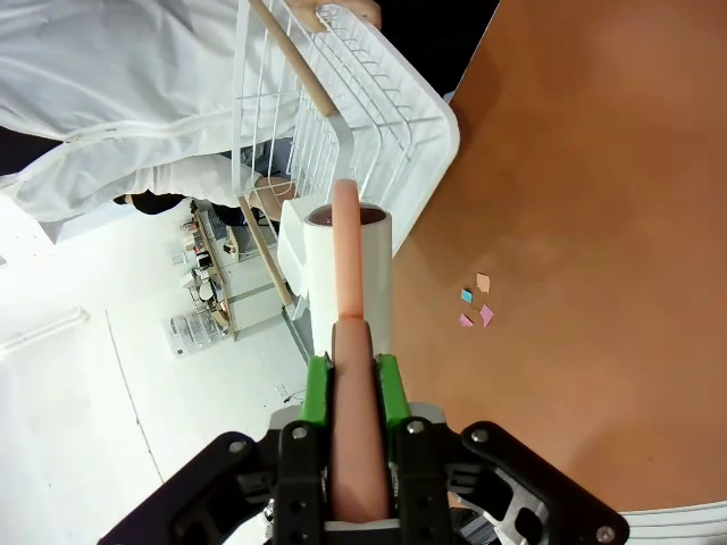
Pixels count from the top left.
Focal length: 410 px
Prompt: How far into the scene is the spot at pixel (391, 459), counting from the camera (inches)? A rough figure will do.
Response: approximately 4 inches

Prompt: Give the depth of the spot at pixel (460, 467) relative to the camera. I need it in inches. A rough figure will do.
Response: approximately 4 inches

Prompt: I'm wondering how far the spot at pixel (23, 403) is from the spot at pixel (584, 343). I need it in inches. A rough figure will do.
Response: approximately 225 inches

